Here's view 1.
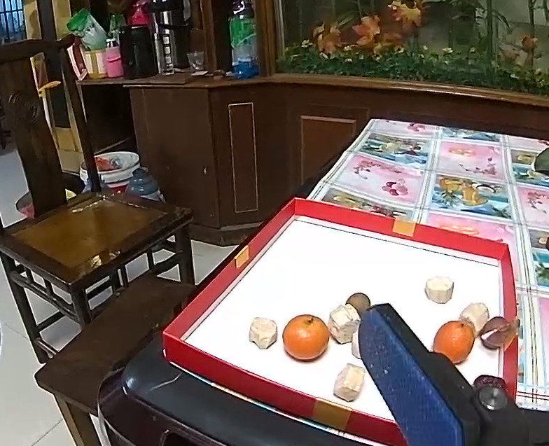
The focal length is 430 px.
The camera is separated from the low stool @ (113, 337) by 0.677 meters.
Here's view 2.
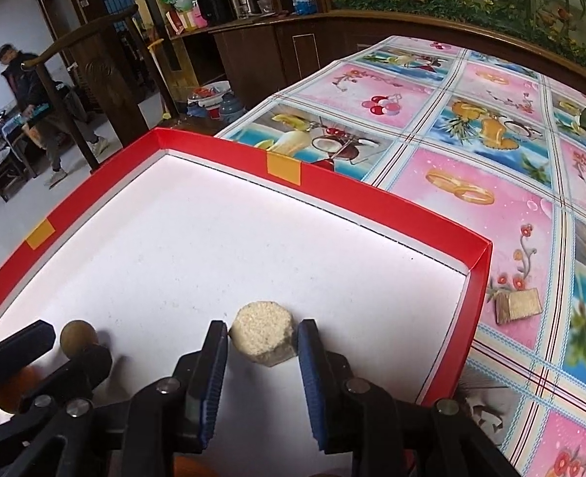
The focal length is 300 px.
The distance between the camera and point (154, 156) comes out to 0.233 meters.
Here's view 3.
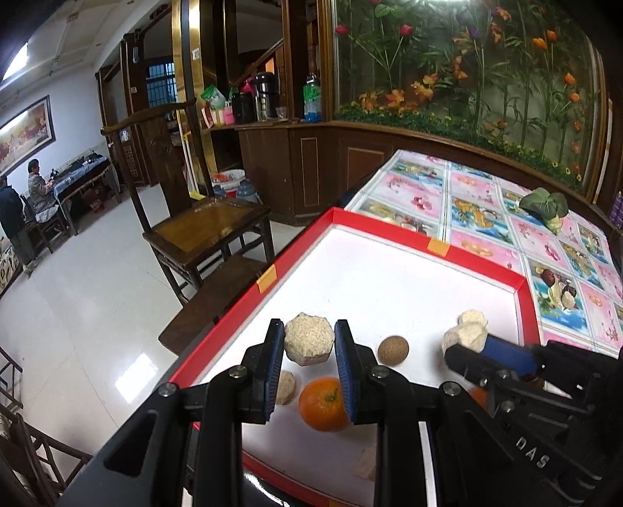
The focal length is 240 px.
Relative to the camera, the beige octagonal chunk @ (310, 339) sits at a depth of 0.117 meters.
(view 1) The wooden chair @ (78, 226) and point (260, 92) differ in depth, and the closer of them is the wooden chair @ (78, 226).
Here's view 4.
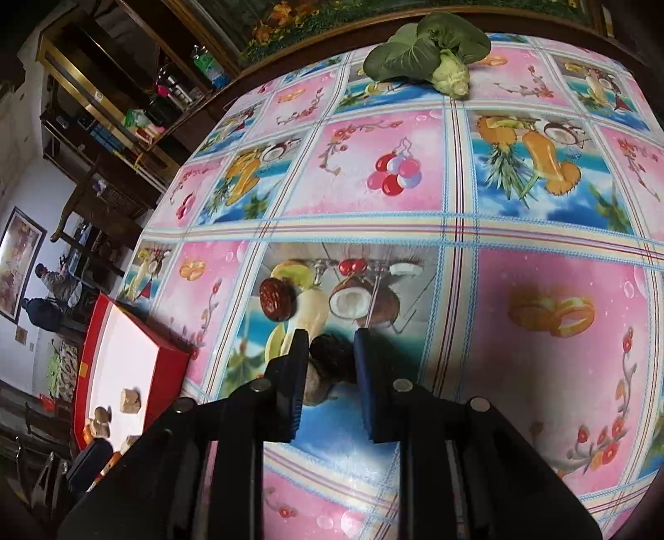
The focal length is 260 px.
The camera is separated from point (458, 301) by 0.114 meters.
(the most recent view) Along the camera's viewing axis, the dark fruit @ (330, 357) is 0.112 meters out.
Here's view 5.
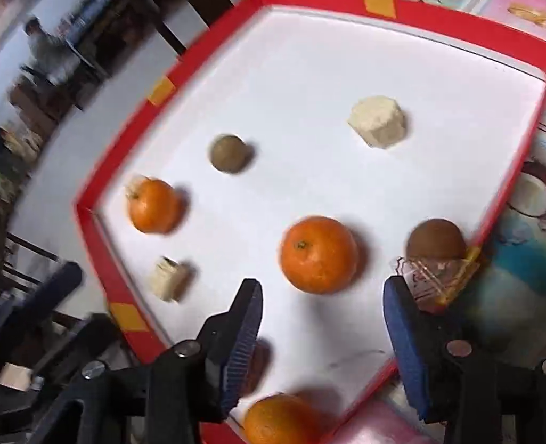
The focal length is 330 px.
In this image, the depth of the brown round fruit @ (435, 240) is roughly 0.111 meters.
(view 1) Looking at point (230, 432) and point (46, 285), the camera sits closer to point (230, 432).
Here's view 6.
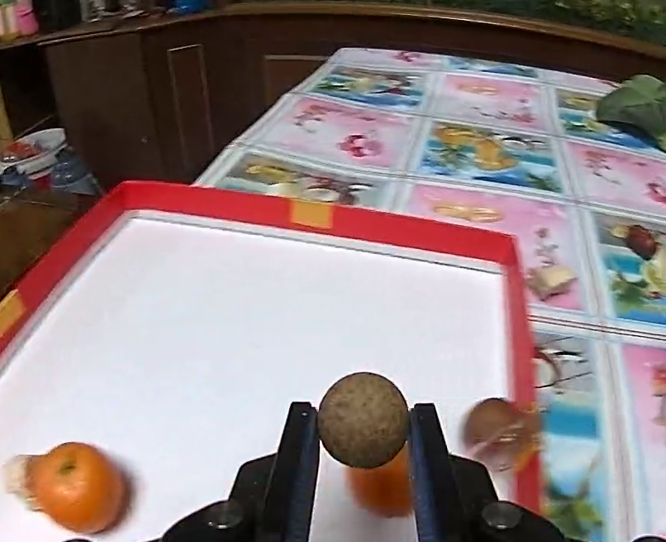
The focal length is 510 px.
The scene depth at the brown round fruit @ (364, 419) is 0.118 meters.
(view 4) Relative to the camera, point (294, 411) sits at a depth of 0.069 meters.
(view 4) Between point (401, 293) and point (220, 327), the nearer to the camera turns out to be point (401, 293).
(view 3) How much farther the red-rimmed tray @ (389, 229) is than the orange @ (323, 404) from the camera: 0.138 meters.
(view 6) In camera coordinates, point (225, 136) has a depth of 1.475 meters.
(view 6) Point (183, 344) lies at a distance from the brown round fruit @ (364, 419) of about 0.139 meters.
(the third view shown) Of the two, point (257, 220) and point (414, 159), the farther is point (257, 220).
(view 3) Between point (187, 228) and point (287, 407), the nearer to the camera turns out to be point (287, 407).
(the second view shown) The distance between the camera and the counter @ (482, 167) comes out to 0.195 meters.
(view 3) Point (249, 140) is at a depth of 1.328 meters.
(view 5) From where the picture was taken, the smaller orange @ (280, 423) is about 0.108 meters away.
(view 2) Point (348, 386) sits 0.074 meters from the camera.
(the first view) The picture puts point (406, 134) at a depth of 0.780 meters.
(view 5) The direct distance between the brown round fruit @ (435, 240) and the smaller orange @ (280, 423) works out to 0.091 meters.
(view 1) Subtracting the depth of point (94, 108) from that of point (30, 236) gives -0.945 meters.
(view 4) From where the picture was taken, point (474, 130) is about 0.154 meters away.
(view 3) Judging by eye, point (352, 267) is 0.230 meters from the camera.
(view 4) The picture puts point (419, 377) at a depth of 0.107 meters.
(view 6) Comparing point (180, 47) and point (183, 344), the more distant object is point (180, 47).
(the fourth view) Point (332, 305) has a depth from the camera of 0.145 meters.
